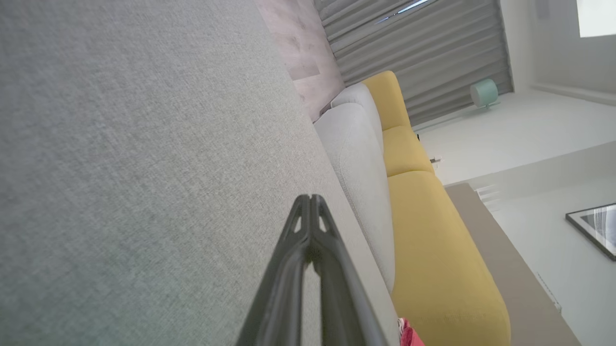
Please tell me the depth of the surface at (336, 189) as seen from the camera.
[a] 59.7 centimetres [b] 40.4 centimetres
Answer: [b] 40.4 centimetres
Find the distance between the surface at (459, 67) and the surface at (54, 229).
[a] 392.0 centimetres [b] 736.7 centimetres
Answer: [a] 392.0 centimetres
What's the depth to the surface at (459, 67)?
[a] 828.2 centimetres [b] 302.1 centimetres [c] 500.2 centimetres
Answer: [b] 302.1 centimetres
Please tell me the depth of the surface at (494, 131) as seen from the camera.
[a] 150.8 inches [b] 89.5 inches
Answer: [b] 89.5 inches
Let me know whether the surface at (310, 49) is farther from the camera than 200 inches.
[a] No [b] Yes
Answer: [a] No
